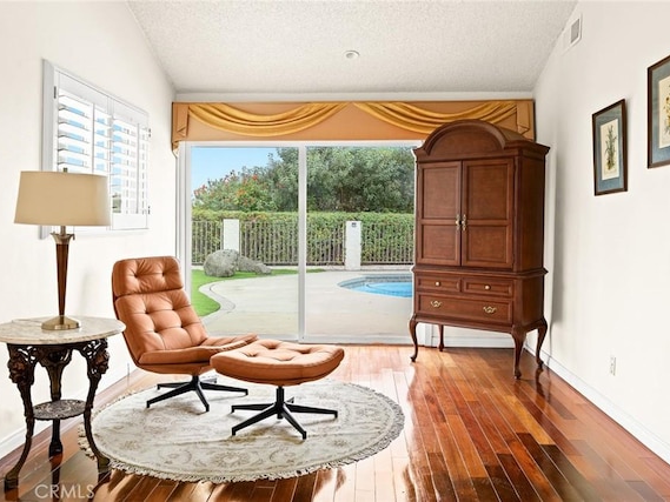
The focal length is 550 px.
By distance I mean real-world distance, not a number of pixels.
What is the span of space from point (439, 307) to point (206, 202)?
2.50m

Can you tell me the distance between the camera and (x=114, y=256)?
4.00 meters

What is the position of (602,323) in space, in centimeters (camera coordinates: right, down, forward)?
(176, 48, 359)

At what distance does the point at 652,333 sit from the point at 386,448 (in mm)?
1552

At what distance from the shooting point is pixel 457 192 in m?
4.47

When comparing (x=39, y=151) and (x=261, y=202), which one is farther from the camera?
(x=261, y=202)

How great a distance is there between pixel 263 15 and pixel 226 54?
23.5 inches

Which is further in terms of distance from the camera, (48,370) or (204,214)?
(204,214)

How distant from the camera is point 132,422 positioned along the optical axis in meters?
3.18

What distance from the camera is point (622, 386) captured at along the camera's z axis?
3273mm

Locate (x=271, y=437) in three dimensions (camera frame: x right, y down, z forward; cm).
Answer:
(-34, 100, 294)

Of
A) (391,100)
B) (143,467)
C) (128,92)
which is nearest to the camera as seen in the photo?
(143,467)

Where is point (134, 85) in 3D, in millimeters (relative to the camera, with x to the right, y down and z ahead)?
(-1581, -1311, 4359)

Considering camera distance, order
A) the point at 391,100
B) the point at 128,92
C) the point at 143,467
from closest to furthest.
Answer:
the point at 143,467, the point at 128,92, the point at 391,100

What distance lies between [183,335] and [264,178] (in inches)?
89.4

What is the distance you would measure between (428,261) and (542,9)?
7.00ft

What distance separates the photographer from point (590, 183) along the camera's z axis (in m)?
3.85

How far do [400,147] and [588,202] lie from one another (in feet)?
6.61

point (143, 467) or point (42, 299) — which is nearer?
point (143, 467)

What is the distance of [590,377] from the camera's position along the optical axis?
374 centimetres

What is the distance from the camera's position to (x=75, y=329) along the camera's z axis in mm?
2561

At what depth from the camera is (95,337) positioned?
2.47 metres

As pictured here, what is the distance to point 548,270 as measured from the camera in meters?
4.63
